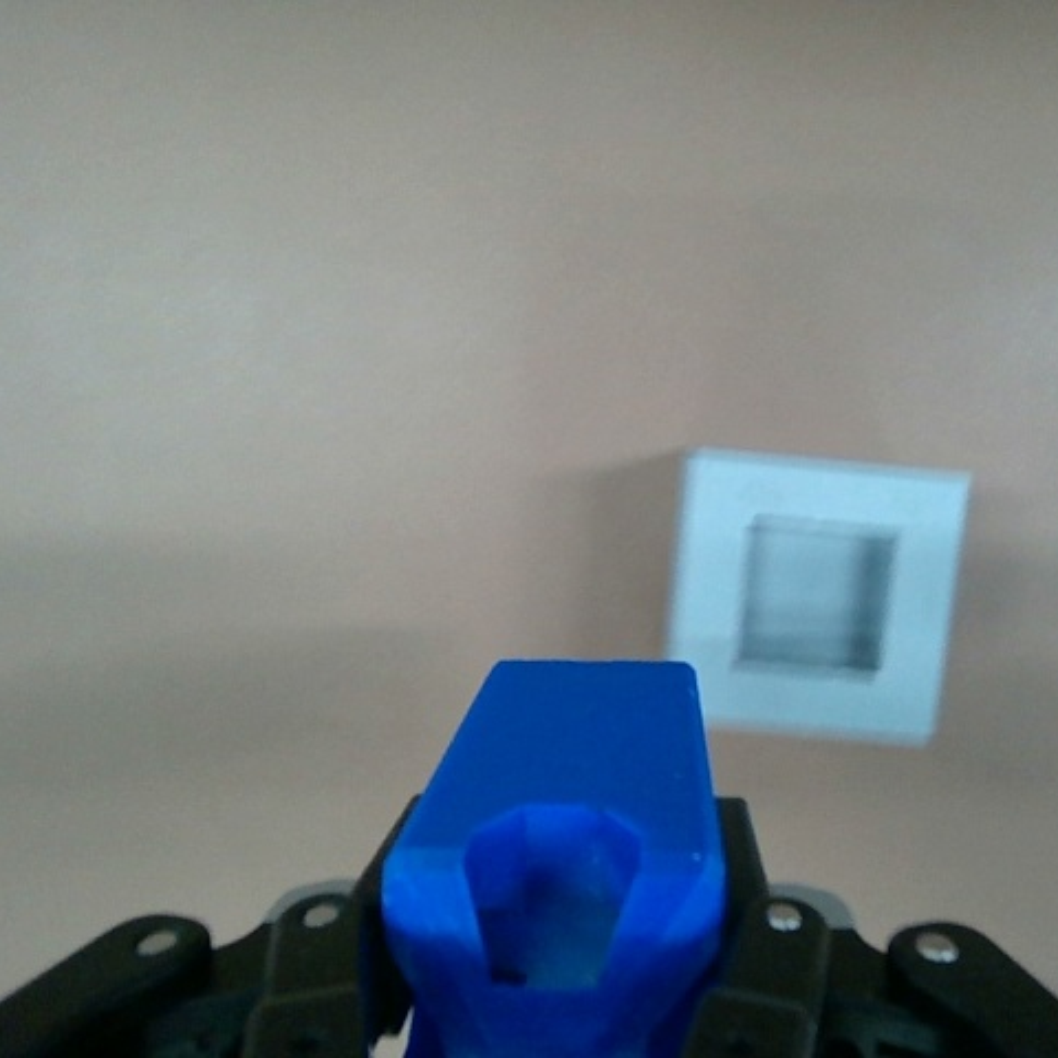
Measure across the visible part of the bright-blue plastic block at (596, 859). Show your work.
Real span: about 4.5 cm
Opposite edges: (386, 859), (721, 859)
Apparent span = 721 - 386 = 335 px
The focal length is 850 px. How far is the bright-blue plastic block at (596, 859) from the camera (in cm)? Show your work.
Distance = focal length * real span / apparent span = 850 * 4.5 / 335 = 11.4 cm
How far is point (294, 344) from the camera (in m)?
0.34
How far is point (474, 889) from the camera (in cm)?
11.6
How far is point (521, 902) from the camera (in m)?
0.12
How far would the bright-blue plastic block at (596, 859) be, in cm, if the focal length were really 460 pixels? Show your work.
Distance = focal length * real span / apparent span = 460 * 4.5 / 335 = 6.2 cm
